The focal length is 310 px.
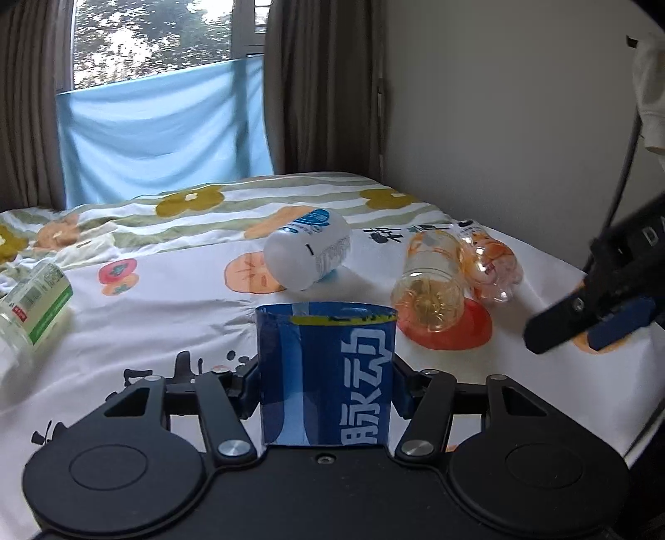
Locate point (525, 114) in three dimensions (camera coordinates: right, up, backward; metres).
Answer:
(0.567, 0.497, -0.645)

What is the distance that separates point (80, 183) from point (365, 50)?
5.184 ft

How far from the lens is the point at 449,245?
0.25 m

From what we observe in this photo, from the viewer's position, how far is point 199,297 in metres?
0.28

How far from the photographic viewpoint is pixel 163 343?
0.760 ft

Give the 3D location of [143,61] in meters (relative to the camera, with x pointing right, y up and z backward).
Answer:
(-0.895, 1.111, -1.003)

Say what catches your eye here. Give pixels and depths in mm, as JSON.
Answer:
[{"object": "blue cup", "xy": [327, 374], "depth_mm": 108}]

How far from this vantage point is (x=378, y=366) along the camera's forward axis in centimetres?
11.1

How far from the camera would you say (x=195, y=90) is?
1185 millimetres

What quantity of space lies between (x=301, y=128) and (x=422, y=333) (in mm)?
1377

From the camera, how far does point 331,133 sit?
1.37 metres

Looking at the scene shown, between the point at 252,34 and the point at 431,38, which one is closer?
the point at 431,38

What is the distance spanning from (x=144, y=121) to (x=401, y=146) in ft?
4.09

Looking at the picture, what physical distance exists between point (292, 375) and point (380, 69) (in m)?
1.55

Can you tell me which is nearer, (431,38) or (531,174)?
(531,174)

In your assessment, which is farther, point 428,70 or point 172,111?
point 172,111

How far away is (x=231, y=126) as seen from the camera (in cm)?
135.7

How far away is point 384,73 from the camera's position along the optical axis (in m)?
1.20
